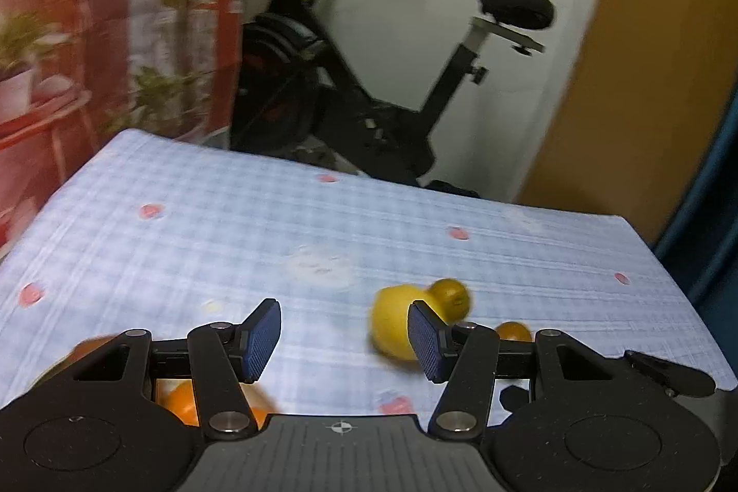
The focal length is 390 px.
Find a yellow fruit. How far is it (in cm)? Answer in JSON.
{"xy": [454, 297], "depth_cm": 30.7}
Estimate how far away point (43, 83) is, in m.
0.557
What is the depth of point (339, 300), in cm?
33.1
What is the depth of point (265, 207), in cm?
41.9
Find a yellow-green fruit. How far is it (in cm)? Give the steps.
Location: (388, 315)
Edges: (379, 349), (422, 289)
Apparent size = sqrt((422 - 379)^2 + (349 - 289)^2) = 74 px
Physical size ≈ 5.5 cm
Depth = focal length * physical size / apparent size = 390 * 5.5 / 74 = 29.0 cm
